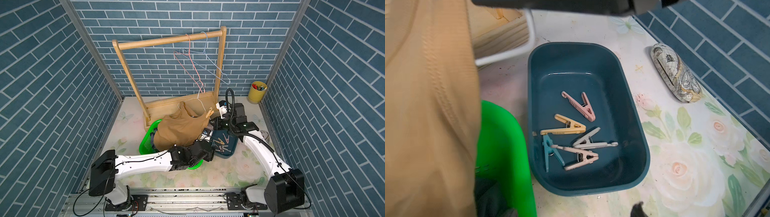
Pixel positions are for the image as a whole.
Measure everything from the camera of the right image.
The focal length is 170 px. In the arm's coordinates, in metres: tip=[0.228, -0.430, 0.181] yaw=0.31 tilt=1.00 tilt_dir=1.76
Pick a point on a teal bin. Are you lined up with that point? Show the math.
Teal bin: at (572, 78)
Spot straight below the gripper: (551, 214)
Gap right in the picture ≈ 0.028 m
Gap up in the picture ≈ 0.232 m
Picture right, in the arm's axes = (cos(yaw), sin(yaw)) = (cos(0.31), sin(0.31)) = (0.952, 0.305)
Picture up, in the arm's axes = (-sin(yaw), cos(yaw)) = (-0.305, 0.952)
Move = gap right · picture right + gap up · picture up = 0.028 · (0.952, 0.305) + 0.232 · (-0.305, 0.952) = (-0.044, 0.229) m
Target = tip + move = (0.228, -0.430) + (-0.044, 0.229) = (0.184, -0.201) m
Length of the move = √((-0.044)² + 0.229²) = 0.233 m
Lined up (within 0.02 m)? 0.233 ≥ 0.02, so no
